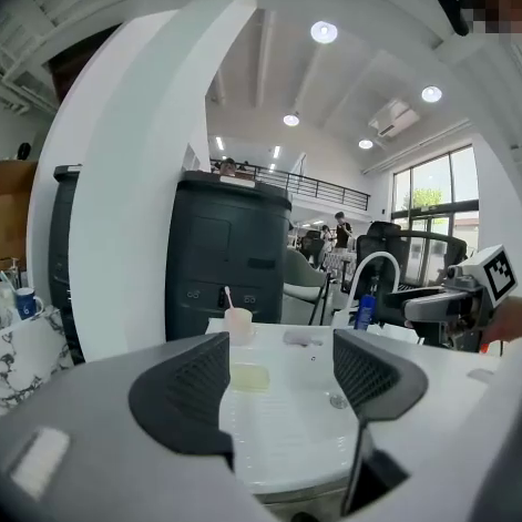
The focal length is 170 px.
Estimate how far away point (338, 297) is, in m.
2.237
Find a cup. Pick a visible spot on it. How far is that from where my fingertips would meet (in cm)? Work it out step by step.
Where the fingertips would meet: pixel (295, 330), depth ~ 11.0 cm
Cup: pixel (237, 318), depth ~ 45.7 cm
Forward = object depth - fingertip depth = 45.7 - 11.0 = 34.7 cm
Right of the fingertips ~ -14.3 cm
Down from the fingertips ~ 13.6 cm
Distance = sqrt(forward**2 + right**2 + down**2) = sqrt(34.7**2 + (-14.3)**2 + 13.6**2) = 39.9 cm
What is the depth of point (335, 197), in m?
6.707
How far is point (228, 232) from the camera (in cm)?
62.7
